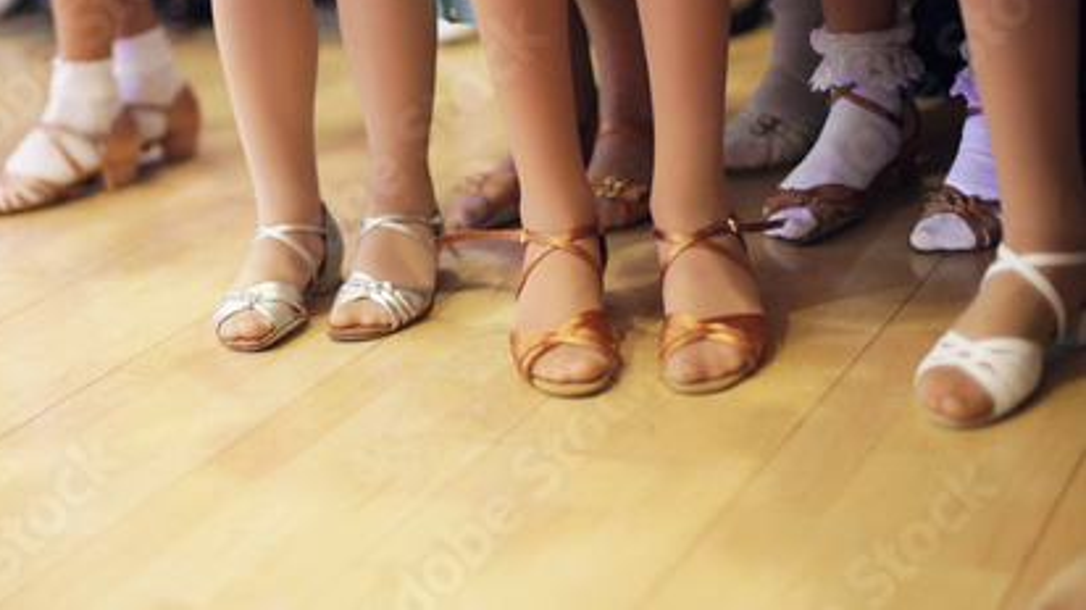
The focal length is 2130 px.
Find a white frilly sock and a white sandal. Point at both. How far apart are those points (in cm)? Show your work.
White frilly sock: at (850, 122), depth: about 178.9 cm
White sandal: at (285, 293), depth: about 168.4 cm
Difference in the image plane: about 48.7 cm
Depth difference = 178.9 - 168.4 = 10.5 cm
Distance = sqrt(difference in the image plane^2 + depth difference^2) = sqrt(48.7^2 + 10.5^2) = 49.8 cm
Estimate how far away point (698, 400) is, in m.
1.478
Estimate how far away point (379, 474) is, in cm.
144.2
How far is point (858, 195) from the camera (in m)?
1.753
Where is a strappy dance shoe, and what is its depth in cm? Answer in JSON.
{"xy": [48, 190], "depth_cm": 211.4}
